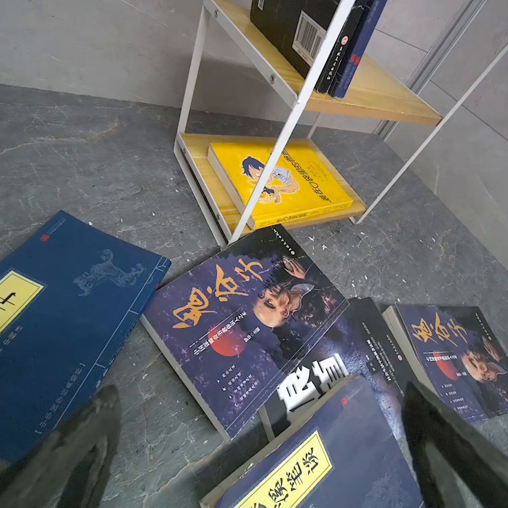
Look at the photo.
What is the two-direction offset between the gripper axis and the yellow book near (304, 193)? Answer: 6.5cm to the right, then 4.6cm down
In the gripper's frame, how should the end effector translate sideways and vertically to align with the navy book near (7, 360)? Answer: 20.0cm to the left, then 9.0cm down
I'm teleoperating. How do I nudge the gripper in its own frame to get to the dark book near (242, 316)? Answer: 2.2cm to the left, then 11.3cm down, then 17.5cm forward
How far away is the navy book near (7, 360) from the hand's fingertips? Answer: about 24.0cm
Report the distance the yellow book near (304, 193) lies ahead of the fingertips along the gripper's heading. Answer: about 36.6cm
